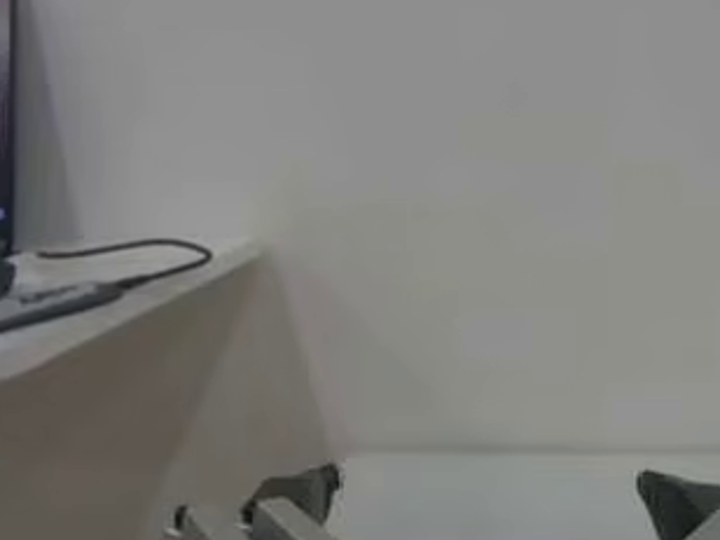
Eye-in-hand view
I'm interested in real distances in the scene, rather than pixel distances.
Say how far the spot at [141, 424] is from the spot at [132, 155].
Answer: 26.0 centimetres
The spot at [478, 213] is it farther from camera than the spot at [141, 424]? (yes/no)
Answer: no
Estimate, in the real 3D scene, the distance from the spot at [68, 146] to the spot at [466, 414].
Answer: 44.7 centimetres
